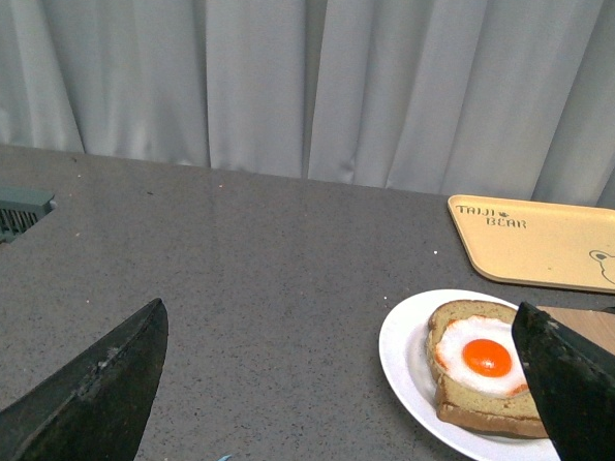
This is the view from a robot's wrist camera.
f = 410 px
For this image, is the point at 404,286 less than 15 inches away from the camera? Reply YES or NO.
NO.
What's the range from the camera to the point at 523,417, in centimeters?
About 33.6 centimeters.
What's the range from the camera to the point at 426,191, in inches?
About 29.1 inches.
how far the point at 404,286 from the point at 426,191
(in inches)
About 10.8 inches.
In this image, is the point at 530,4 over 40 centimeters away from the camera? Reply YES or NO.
YES.
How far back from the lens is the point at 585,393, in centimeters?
About 7.7 centimeters.
